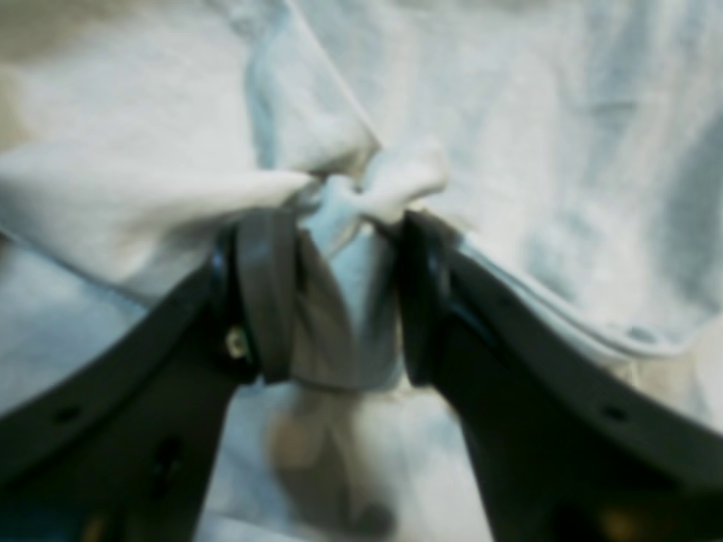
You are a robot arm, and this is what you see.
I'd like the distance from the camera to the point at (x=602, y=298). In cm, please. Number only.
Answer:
12.1
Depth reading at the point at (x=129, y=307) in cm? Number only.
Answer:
11.0
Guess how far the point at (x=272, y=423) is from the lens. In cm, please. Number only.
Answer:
11.3
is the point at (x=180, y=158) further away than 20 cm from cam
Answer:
No.
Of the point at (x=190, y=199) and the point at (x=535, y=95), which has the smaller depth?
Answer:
point at (x=190, y=199)
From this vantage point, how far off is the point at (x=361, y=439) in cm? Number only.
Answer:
11.7
